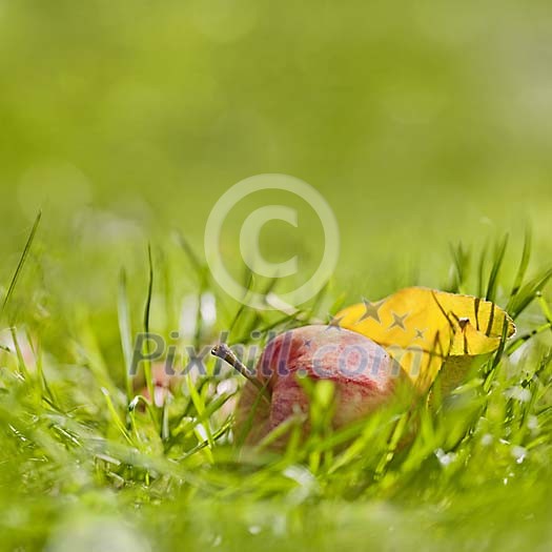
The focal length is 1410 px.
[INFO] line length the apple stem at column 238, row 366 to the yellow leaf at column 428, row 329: 7.3 cm
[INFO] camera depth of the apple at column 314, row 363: 51.8 cm
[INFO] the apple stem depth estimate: 52.4 cm
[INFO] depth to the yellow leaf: 53.2 cm
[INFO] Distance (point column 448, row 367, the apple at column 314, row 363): 4.9 cm
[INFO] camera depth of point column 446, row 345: 52.3 cm
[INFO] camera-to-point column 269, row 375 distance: 53.1 cm
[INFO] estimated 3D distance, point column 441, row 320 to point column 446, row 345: 1.2 cm
